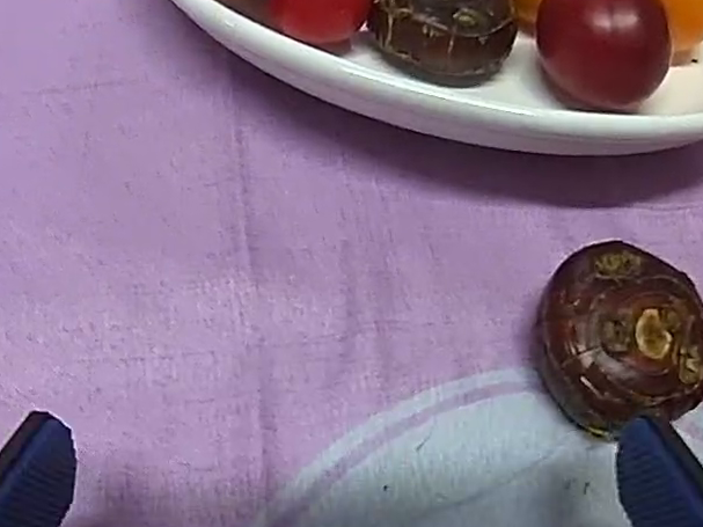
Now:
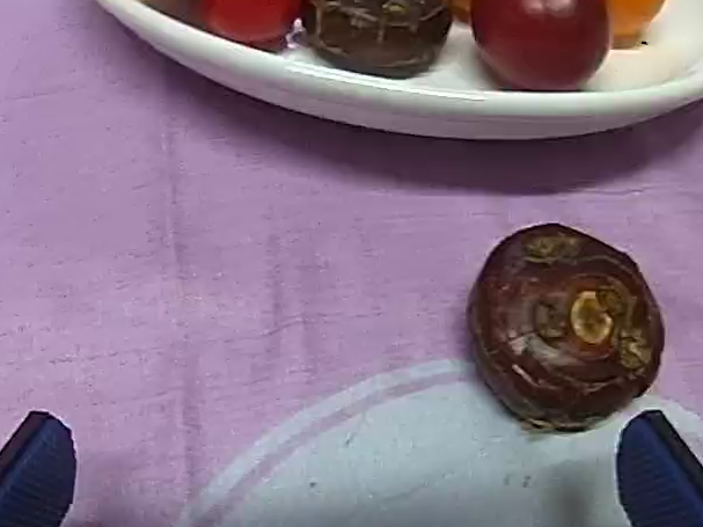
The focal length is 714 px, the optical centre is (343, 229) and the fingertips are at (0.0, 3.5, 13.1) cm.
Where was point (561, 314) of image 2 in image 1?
[626, 330]
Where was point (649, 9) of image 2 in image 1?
out of view
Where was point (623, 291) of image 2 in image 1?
[683, 309]
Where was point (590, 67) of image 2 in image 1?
[650, 86]
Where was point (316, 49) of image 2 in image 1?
[384, 54]
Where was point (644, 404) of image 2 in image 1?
[691, 416]
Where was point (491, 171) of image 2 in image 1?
[551, 185]
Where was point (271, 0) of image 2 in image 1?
[342, 3]
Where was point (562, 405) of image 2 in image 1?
[623, 418]
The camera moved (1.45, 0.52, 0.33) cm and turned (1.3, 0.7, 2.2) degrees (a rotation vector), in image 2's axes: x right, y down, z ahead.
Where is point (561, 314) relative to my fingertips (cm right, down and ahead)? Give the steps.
Match in image 1: (626, 330)
Lens distortion: too large to triangulate
Estimated depth ≈ 13.3 cm
Right of the camera = (x - centre x) * depth / focal length = (561 - 343) * 13.3 / 714 = 4.1 cm
Down from the camera = (y - centre y) * depth / focal length = (314 - 229) * 13.3 / 714 = 1.6 cm
Offset = (right, down, depth) - fingertips = (4.1, 1.6, 13.3) - (0.0, 3.5, 13.1) = (4.1, -1.9, 0.2) cm
Would closing now pinch that exact spot? maybe
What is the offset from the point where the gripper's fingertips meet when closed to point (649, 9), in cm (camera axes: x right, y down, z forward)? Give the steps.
Match in image 1: out of view, so can't triangulate
Estimated depth ≈ 20.0 cm
Right of the camera ≈ 9.5 cm
Down from the camera ≈ -6.8 cm
Offset = (right, down, depth) - fingertips = (9.5, -6.8, 20.0) - (0.0, 3.5, 13.1) = (9.5, -10.3, 6.9) cm
Would closing now pinch that exact spot? no
